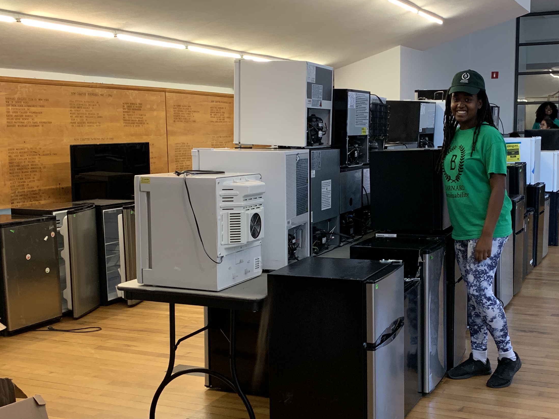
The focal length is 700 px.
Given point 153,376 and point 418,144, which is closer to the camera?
point 153,376

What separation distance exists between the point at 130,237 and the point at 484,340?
3.46 metres

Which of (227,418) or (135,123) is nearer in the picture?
(227,418)

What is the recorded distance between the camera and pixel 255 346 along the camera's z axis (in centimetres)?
395

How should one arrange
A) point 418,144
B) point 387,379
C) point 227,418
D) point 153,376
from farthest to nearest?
point 418,144
point 153,376
point 227,418
point 387,379

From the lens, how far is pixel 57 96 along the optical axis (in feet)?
21.7

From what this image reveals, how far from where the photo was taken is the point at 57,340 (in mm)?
5166

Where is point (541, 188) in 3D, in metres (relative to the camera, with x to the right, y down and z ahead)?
(2.79, -0.23, 7.30)

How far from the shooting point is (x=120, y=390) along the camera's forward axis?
403 centimetres

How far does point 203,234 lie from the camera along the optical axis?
10.3ft

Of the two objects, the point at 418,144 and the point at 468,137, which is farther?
the point at 418,144

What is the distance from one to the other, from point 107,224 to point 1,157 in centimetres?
102

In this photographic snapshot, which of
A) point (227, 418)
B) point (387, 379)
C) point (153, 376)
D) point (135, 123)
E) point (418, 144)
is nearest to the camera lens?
point (387, 379)

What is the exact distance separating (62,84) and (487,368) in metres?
4.61

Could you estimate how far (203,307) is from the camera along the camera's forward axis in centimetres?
544

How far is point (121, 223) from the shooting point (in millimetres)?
6292

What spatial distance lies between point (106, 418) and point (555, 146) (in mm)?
7321

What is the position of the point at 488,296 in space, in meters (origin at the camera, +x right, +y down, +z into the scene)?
(1.16, 0.48, 3.81)

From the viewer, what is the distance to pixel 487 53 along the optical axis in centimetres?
1396

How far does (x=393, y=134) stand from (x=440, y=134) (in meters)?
0.59

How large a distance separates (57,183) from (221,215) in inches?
157

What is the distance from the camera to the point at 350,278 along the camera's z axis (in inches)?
113

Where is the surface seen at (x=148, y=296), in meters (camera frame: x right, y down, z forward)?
(-0.60, 0.40, 3.27)
